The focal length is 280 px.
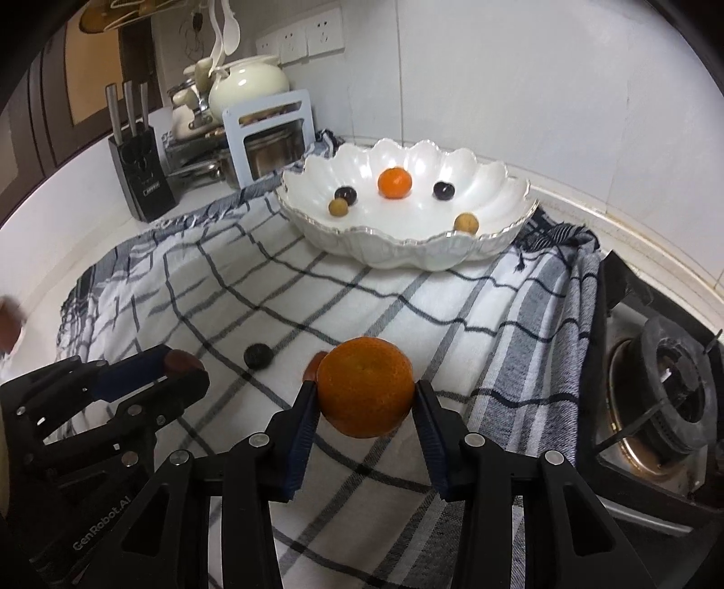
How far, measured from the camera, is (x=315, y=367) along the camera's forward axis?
18.0cm

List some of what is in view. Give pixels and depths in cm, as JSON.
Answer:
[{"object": "orange", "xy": [364, 388], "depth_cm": 10.3}]

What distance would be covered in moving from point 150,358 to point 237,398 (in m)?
0.07

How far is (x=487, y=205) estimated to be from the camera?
30.8cm

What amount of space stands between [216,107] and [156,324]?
40.6 cm

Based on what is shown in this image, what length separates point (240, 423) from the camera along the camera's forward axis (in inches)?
6.50

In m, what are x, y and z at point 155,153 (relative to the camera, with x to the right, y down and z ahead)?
(-0.435, -0.326, 0.382)

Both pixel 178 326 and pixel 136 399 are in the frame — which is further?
pixel 178 326

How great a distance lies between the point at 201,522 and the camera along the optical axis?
0.164 ft

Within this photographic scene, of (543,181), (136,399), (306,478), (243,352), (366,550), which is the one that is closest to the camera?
(136,399)

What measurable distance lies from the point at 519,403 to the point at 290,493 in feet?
0.48

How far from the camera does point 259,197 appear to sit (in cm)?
40.2

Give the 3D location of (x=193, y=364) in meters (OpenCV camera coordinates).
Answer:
(-0.091, 0.028, 0.125)

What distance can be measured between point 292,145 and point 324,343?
0.44 metres

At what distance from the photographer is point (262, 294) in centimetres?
25.2

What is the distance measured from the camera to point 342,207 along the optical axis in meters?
0.32

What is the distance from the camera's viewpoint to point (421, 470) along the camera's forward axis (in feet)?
0.46
